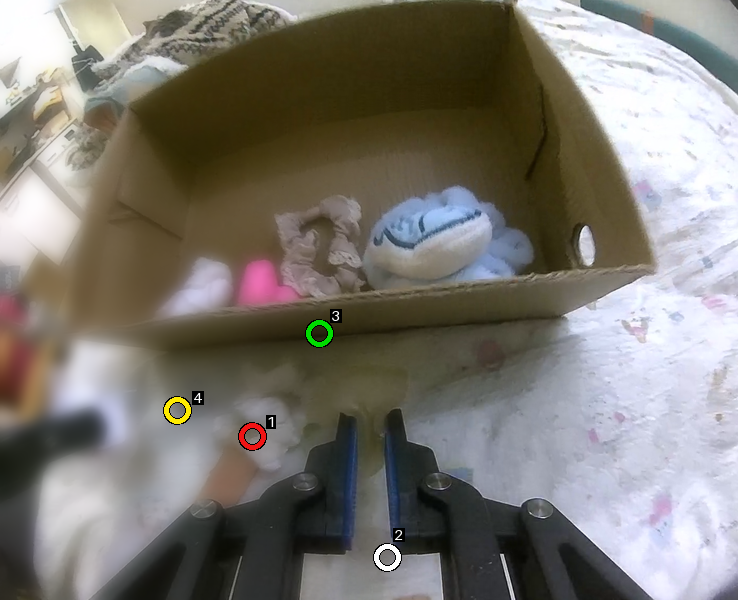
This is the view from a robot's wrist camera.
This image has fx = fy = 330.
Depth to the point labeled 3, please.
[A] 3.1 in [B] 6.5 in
[B] 6.5 in
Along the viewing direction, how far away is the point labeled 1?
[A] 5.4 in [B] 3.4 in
[A] 5.4 in
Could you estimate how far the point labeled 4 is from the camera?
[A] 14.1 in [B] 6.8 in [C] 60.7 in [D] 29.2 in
[B] 6.8 in
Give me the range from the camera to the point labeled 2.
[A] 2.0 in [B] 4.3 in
[B] 4.3 in
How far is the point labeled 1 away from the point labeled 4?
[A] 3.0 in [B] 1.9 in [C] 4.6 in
[A] 3.0 in
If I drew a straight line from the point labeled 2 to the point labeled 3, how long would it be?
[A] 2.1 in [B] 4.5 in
[B] 4.5 in
